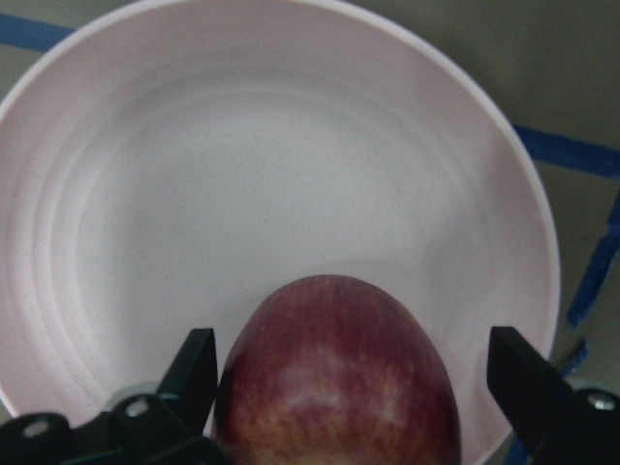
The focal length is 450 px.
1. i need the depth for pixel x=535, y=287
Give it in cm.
14.5
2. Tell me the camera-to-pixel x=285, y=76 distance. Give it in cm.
14.6
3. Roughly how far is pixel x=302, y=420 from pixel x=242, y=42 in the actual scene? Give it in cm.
10.9
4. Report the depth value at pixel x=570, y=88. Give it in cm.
15.0
